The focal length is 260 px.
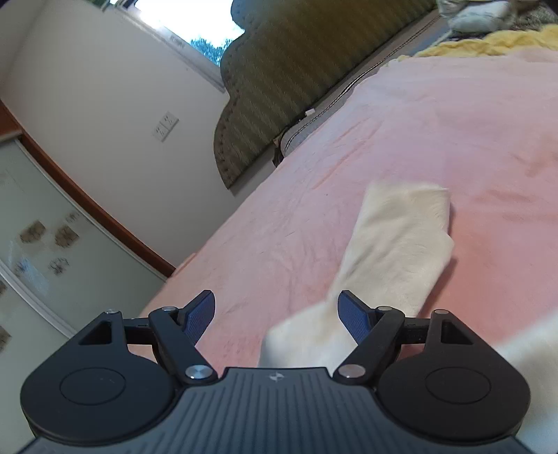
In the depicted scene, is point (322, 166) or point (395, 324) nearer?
point (395, 324)

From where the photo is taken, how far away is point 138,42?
3.375ft

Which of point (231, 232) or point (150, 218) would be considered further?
point (150, 218)

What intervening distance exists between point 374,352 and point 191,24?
1621 millimetres

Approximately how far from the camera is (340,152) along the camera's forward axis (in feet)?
1.328

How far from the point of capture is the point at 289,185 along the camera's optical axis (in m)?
0.492

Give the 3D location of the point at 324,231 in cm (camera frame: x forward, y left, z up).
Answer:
(29.2, -5.0, 0.5)

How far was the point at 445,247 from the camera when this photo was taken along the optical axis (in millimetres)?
128

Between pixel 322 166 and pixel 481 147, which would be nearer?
pixel 481 147

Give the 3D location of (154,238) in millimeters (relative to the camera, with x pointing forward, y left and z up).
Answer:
(1635, 854, -15)

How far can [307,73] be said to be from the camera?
1097mm

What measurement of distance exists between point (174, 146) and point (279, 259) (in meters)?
1.286

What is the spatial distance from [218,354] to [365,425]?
11.14 inches

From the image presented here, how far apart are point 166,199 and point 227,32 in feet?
3.445

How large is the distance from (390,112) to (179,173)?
4.298ft

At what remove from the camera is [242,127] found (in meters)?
1.254

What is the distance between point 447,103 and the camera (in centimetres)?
24.7

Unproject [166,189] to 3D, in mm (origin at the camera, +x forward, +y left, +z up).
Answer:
(1464, 687, 285)

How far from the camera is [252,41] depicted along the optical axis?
1020mm

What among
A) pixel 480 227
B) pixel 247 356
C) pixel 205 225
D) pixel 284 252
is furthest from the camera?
pixel 205 225

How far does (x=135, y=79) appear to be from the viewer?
113.8 centimetres

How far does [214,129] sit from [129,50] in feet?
2.538

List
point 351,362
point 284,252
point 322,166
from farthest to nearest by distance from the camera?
point 322,166 > point 284,252 > point 351,362
